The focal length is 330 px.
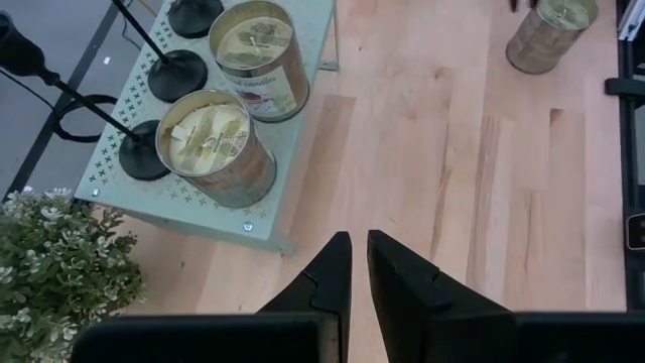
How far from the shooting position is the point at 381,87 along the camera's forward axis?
515 millimetres

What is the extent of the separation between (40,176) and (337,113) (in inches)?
62.98

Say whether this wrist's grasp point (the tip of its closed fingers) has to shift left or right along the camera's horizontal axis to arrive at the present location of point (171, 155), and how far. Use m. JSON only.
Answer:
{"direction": "left", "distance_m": 0.135}

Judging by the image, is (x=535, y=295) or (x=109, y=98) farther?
(x=109, y=98)

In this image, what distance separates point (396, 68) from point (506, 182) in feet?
0.790

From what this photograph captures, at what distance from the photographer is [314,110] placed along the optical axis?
509 millimetres

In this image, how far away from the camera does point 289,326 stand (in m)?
0.035

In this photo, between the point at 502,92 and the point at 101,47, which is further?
the point at 101,47

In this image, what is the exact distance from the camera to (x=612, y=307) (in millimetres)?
392

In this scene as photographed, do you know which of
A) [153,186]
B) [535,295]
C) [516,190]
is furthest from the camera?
[516,190]

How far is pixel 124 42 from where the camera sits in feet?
5.726

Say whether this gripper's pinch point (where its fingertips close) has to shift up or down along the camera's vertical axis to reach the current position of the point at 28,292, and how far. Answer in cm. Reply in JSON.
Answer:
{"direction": "down", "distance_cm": 7.2}

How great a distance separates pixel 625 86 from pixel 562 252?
282 mm

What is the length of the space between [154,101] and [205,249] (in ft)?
0.667

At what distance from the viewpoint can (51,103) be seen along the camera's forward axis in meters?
1.563

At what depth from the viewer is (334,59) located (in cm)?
53.5

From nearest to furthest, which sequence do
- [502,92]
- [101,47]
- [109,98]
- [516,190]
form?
1. [516,190]
2. [502,92]
3. [109,98]
4. [101,47]

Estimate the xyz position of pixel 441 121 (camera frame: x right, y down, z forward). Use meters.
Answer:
(0.175, -0.095, 0.489)

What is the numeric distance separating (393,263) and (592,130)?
0.548m

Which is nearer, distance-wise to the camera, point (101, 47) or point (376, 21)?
point (376, 21)

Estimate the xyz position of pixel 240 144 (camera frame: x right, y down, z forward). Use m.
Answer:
(-0.068, -0.032, 0.262)

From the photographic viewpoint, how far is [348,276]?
0.251 feet

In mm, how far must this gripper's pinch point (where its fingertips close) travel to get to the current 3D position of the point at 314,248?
338

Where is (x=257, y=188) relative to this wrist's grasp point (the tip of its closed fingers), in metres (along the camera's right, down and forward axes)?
(-0.072, -0.016, 0.187)

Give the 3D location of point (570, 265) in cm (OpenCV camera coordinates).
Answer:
(31.2, 10.3, 41.0)

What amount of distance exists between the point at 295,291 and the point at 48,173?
185.4cm

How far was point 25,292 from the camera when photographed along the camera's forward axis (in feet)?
0.887
